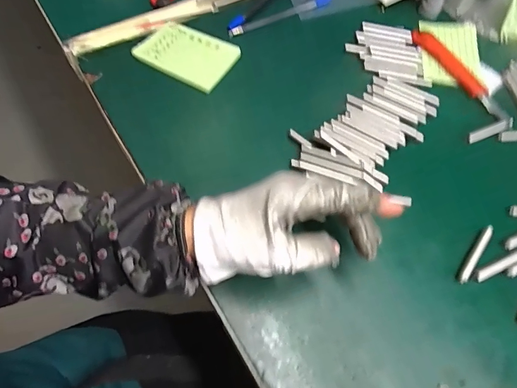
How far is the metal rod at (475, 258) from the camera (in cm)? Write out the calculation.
Edge pixels: (490, 225), (459, 283)
Physical size across the line of sight ≈ 5.5 cm
Apparent size = sqrt((490 - 459)^2 + (283 - 225)^2) = 66 px
Focal length ≈ 380 px
Distance = focal length * physical size / apparent size = 380 * 5.5 / 66 = 31.7 cm
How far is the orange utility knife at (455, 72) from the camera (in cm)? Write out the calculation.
Edge pixels: (412, 30), (511, 121)
Physical size across the line of sight ≈ 14.9 cm
Apparent size = sqrt((511 - 412)^2 + (121 - 30)^2) = 134 px
Distance = focal length * physical size / apparent size = 380 * 14.9 / 134 = 42.3 cm
